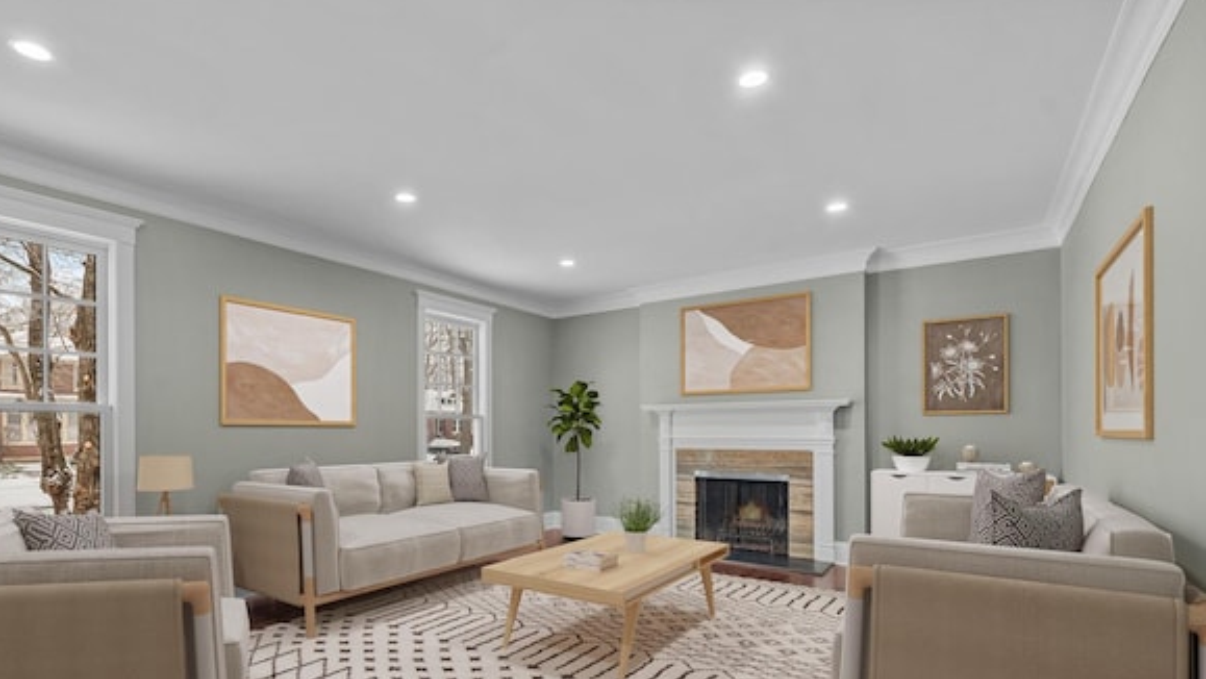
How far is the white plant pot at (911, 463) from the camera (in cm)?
462.9
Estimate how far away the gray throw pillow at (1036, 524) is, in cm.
216.8
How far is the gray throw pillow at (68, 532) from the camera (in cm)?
227.9
